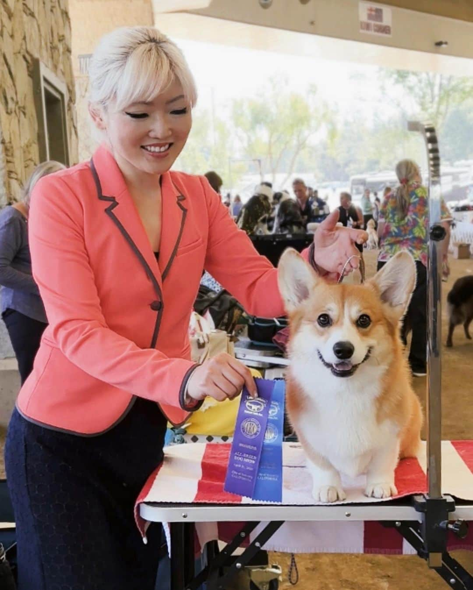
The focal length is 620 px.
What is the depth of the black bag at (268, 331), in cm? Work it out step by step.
Opposite edges: (247, 324), (287, 324)
Physical size ≈ 24.2 cm
Size in the image = 287 - 247 = 40 px
Distance = focal length × physical size / size in the image = 620 × 24.2 / 40 = 375.1 cm
